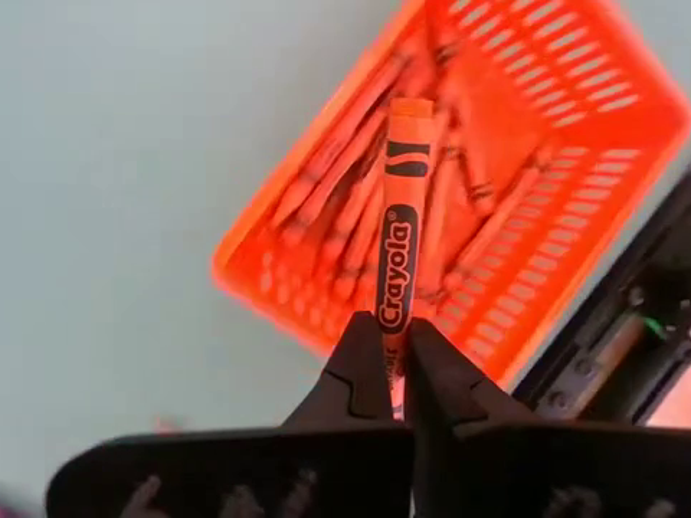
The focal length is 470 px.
[request] Looking at this photo, what's the depth of the spot at pixel (33, 43)?
[reply] 16.0 centimetres.
[request] Does the camera see the orange crayon at pixel (398, 216) at a greater distance than the spot at pixel (552, 233)?
[reply] No.
[request] Camera distance of the orange tray at pixel (560, 108)?
[reply] 20.7 centimetres.
[request] What's the distance to the spot at pixel (212, 370) from the camera position?
[reply] 19.0 centimetres.
[request] Is the spot at pixel (102, 289) out past 44 centimetres from the camera?
[reply] No.
[request] Where along the depth axis is the spot at pixel (61, 65), counting from the camera?
[reply] 16.3 centimetres.
